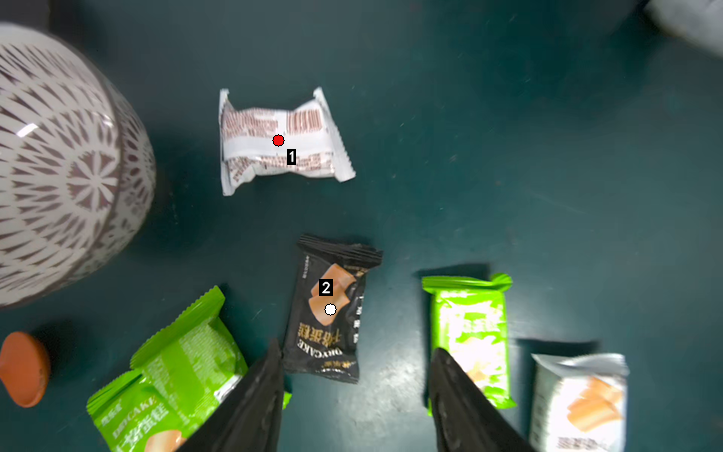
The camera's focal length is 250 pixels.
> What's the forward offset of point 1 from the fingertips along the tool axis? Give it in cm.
8.5 centimetres
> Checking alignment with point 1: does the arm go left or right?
left
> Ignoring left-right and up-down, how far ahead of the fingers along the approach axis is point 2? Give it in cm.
4.7 centimetres
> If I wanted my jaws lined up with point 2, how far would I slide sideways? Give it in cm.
1.6 centimetres left
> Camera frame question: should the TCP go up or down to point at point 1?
up
